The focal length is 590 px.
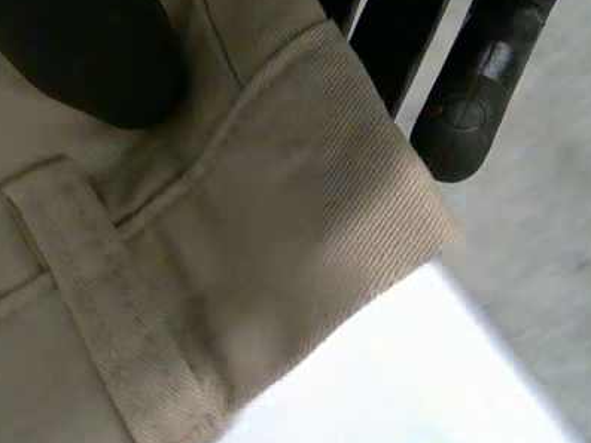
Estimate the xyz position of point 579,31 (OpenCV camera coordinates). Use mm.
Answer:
(248, -165, 505)

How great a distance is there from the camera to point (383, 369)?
0.371 metres

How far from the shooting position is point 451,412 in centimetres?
40.6

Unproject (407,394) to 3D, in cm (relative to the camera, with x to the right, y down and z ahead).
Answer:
(6.8, 10.6, 37.4)

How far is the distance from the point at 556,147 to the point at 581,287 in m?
0.129

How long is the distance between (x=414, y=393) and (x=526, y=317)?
0.237m

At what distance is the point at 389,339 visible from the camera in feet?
1.316

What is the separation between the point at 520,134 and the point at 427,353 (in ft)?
0.760

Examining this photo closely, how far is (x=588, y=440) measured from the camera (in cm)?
57.0

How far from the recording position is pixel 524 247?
22.01 inches

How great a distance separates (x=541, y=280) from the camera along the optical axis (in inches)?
22.02

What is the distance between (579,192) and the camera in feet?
1.742

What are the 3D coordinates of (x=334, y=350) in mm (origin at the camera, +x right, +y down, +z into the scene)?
(21, 72, 339)

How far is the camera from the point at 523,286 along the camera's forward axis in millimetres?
567

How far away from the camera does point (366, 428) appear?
0.317m
